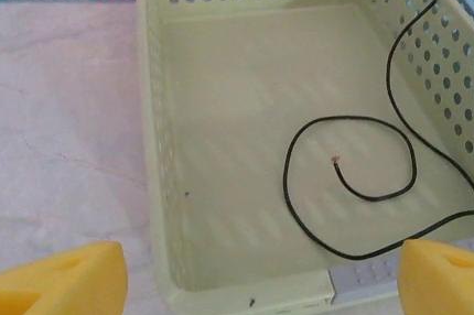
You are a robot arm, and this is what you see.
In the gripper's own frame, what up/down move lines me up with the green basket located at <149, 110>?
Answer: 2.6 cm down.
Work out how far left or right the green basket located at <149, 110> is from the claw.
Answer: 5.4 cm left.
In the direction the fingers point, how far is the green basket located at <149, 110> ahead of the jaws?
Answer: About 12.3 cm.
